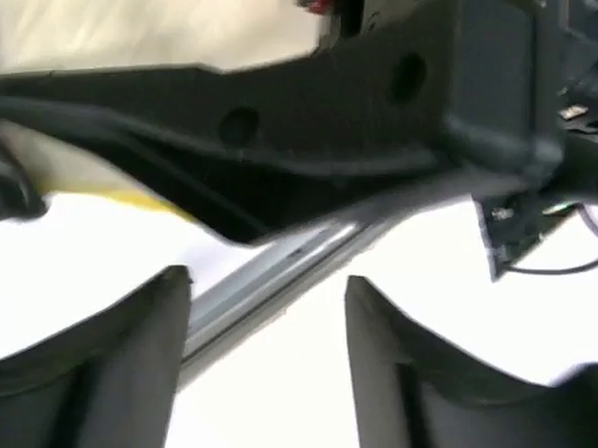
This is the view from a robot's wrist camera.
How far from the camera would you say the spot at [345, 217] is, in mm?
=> 113 mm, roughly.
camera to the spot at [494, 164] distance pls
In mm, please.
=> I'd say 71 mm.
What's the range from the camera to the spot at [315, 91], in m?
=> Roughly 0.091 m.
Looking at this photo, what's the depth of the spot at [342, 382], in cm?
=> Roughly 42.2 cm.
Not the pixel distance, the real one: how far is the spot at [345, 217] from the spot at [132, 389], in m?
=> Just about 0.053 m.
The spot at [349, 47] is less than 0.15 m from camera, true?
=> Yes
